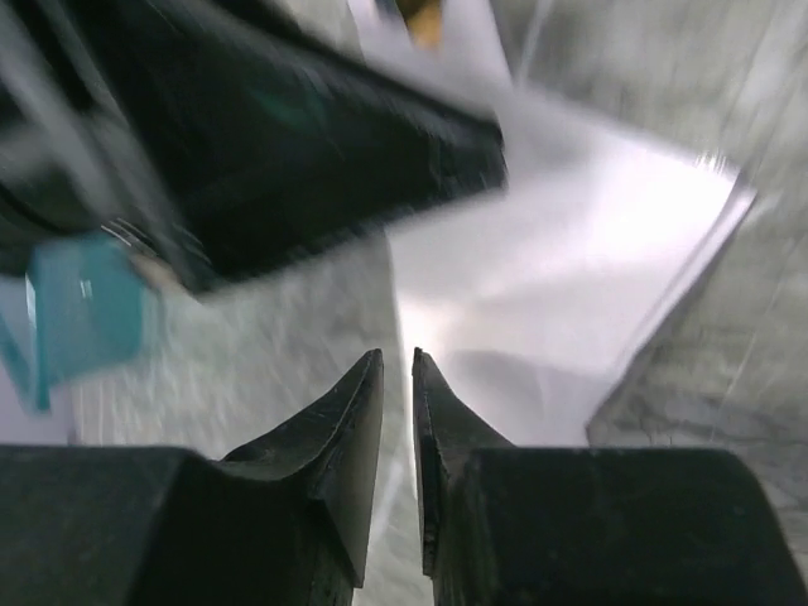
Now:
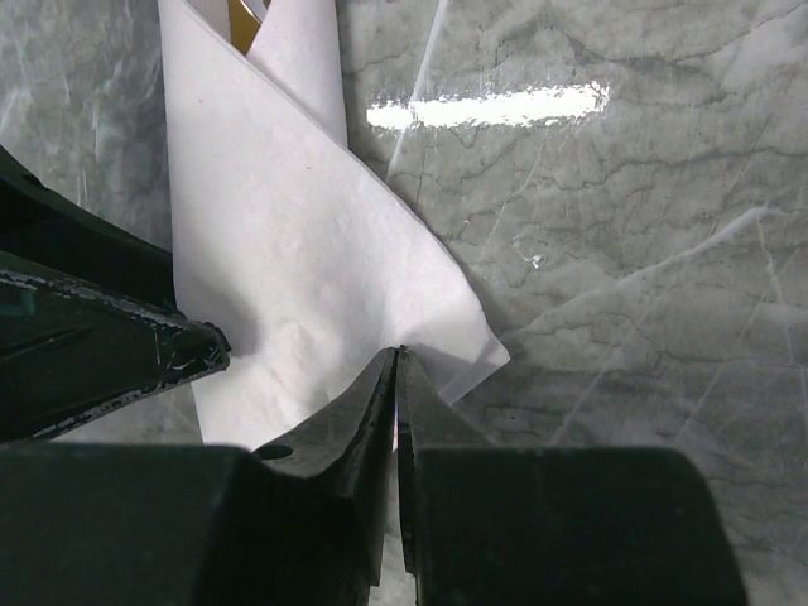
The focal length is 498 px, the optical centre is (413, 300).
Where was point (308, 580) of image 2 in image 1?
on the gripper
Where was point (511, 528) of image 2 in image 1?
on the gripper
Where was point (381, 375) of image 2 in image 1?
on the gripper
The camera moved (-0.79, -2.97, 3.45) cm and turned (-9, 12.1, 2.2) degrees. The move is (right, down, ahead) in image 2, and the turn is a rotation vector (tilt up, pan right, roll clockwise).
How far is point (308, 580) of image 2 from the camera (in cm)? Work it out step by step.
Match in image 1: it moves with the camera, so can't triangulate
Estimated depth: about 5.1 cm
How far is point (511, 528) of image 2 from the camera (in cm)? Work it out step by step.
Match in image 1: it moves with the camera, so can't triangulate
Estimated depth: about 3.0 cm
